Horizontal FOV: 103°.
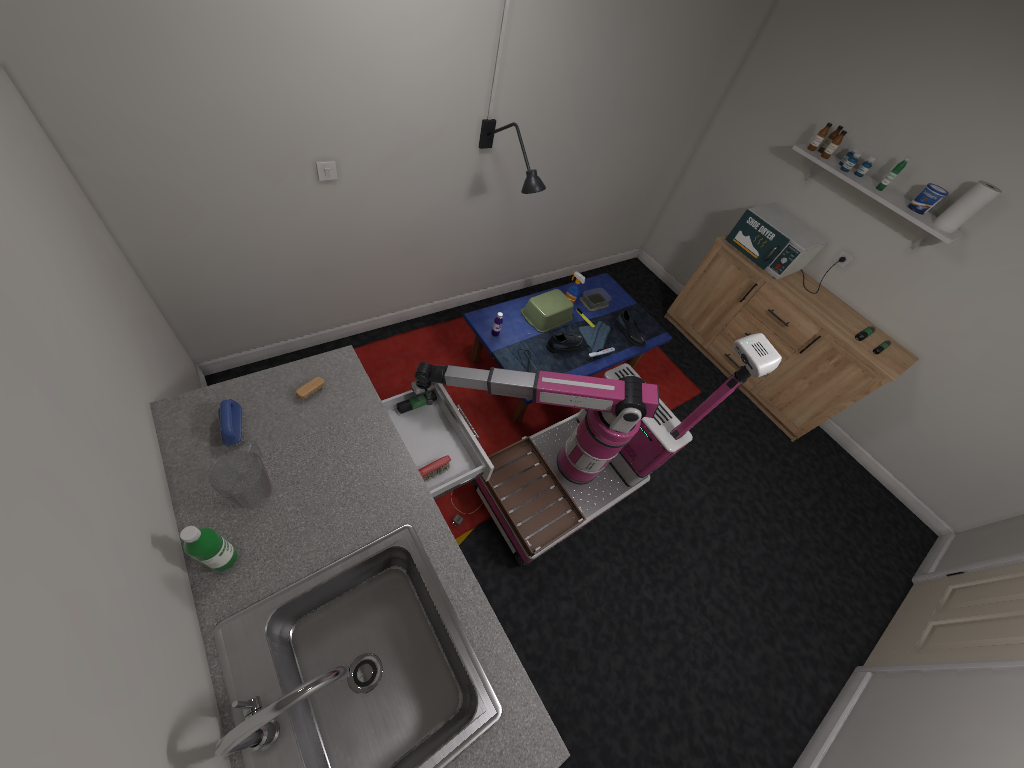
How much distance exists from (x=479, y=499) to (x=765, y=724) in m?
1.695

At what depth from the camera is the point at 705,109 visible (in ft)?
9.713

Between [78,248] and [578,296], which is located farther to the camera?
[578,296]

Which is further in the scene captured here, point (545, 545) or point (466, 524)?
point (466, 524)

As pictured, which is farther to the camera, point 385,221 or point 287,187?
point 385,221

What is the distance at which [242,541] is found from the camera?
108.2 centimetres

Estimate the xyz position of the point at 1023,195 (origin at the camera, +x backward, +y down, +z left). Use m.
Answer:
(-2.023, -0.942, -2.555)

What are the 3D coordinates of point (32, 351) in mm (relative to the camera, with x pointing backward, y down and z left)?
(-737, -59, 873)

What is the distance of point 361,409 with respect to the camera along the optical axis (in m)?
1.388

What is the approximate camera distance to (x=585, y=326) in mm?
2645

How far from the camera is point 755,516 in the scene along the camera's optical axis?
254.7 cm

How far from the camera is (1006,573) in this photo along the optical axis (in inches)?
81.01

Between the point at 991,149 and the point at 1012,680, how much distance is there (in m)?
2.431

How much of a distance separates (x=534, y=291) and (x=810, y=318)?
6.346ft

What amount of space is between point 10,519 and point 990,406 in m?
3.909

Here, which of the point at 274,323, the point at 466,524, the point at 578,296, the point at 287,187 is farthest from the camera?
the point at 578,296

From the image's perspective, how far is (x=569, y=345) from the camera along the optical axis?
2440mm

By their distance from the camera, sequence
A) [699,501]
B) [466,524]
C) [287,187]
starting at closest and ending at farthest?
[287,187], [466,524], [699,501]

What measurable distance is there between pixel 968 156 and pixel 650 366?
1.974 m

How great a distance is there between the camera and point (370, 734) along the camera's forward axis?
103.8cm

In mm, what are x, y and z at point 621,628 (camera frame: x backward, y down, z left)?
(-1999, 1207, -540)

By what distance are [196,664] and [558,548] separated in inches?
63.53

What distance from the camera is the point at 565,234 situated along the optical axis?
3.169 m
